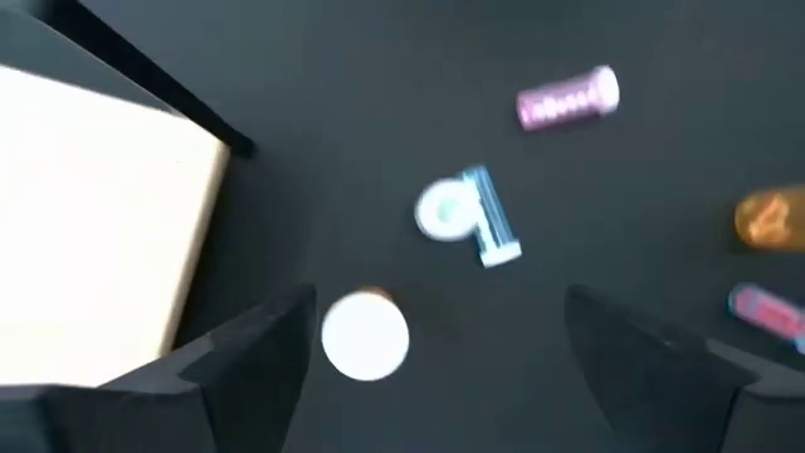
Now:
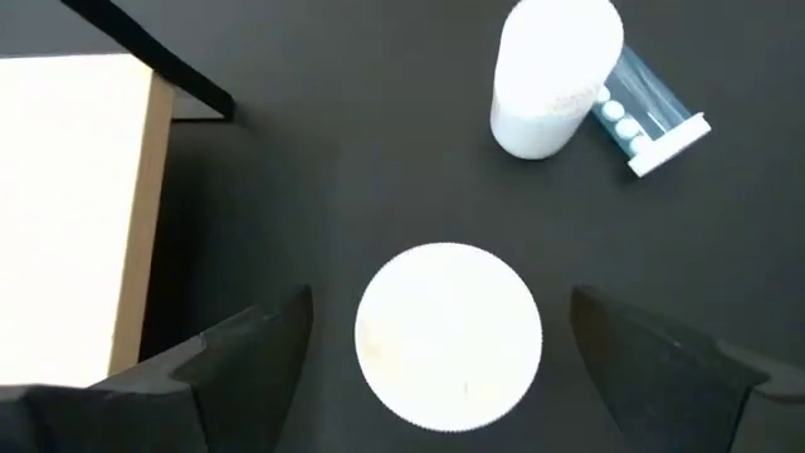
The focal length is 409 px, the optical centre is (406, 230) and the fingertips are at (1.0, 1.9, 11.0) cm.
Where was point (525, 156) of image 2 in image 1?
[430, 237]
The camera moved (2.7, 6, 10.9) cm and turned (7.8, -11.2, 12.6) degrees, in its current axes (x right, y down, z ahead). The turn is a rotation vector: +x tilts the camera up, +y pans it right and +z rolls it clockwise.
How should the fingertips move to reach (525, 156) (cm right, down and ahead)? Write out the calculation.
Same point in image 1: (430, 237)
Lens distortion: small
Without the rotation = (430, 237) rotated by (-7.8, 11.2, -12.6) degrees = (520, 279)
Disparity in y = 279 − 156 = 123 px
Pixels from centre = 279 − 230 = 49 px
Depth = (focal length × move down − pixels from centre × move ahead) / disparity = (409 × 6 − 49 × 10.9) / 123 = (2454 − 534.1) / 123 = 1919.9 / 123 = 15.6 cm
Right of the camera = (x − centre x) × depth / focal length = (525 − 406) × 15.6 / 409 = 4.5 cm
Down from the camera = (y − centre y) × depth / focal length = (156 − 230) × 15.6 / 409 = -2.8 cm
From the fingertips = (right, down, depth) − fingertips = (4.5, -2.8, 15.6) − (1.0, 1.9, 11.0) = (3.5, -4.7, 4.6) cm
Would closing now pinch that exact spot? no
